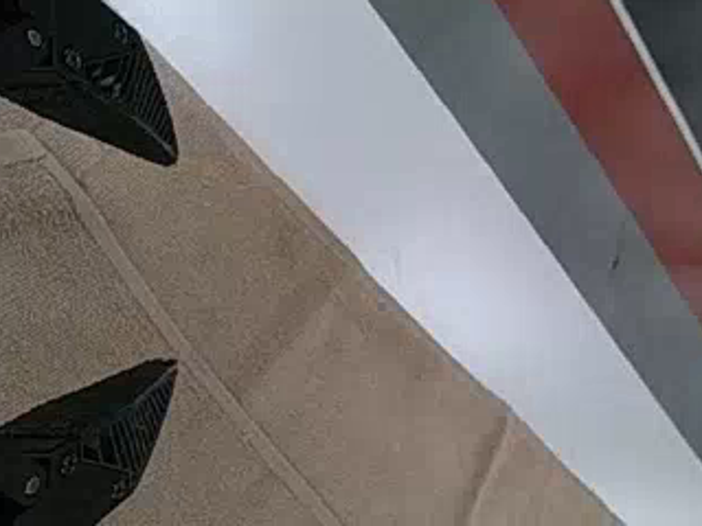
Along the viewing axis, the spot at (646,465) lies beyond the spot at (207,369) by 9.0 inches.
The segment joining the spot at (646,465) and the spot at (255,345) has a length of 18.1 inches.
The direct distance between the spot at (262,283) and the spot at (338,202) works out to 3.1 inches.
Seen from the camera, the spot at (382,286) lies at a depth of 13.5 inches.
The depth of the spot at (262,283) is 11.6 inches.
Between the spot at (53,321) and the spot at (255,345), the one more in the foreground is the spot at (53,321).
The real-world distance between the spot at (207,369) and the spot at (382,286) is approximately 5.3 inches.
